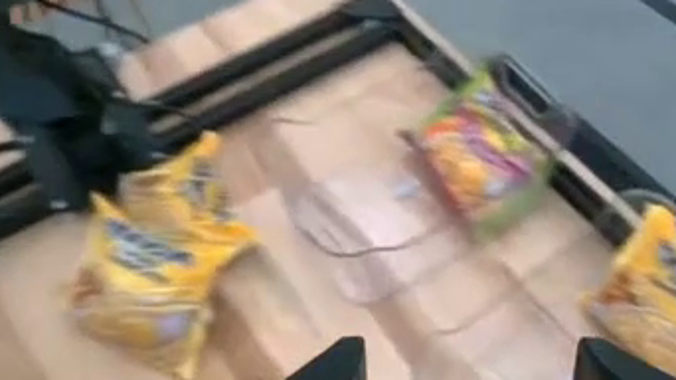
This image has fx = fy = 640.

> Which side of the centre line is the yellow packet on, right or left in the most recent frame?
Right
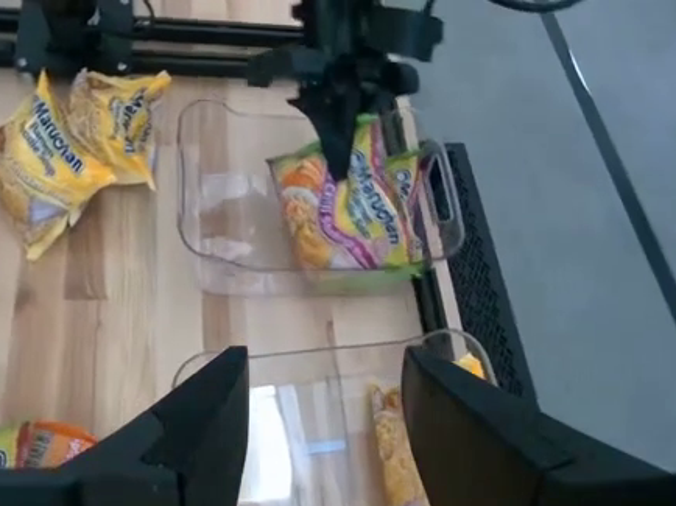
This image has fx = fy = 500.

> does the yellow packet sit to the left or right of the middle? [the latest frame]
Left
